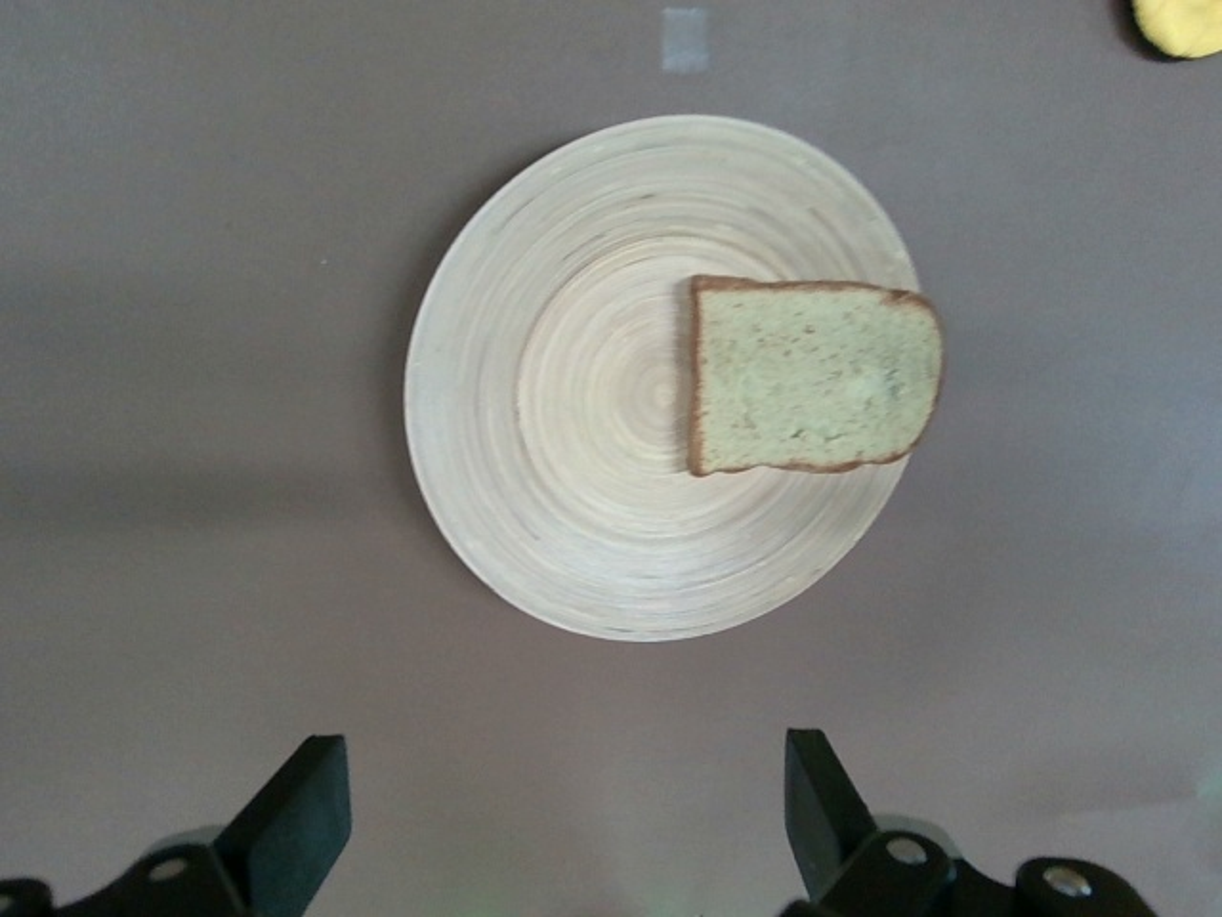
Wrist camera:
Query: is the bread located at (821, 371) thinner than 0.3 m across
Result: yes
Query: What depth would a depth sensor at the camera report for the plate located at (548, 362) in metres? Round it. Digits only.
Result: 0.42
